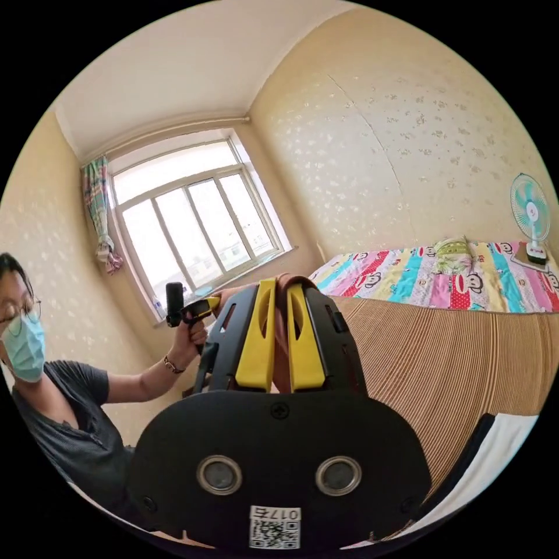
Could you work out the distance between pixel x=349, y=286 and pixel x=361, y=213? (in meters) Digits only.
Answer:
0.82
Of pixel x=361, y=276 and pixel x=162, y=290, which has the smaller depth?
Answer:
pixel x=361, y=276
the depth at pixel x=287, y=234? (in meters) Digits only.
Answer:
2.08
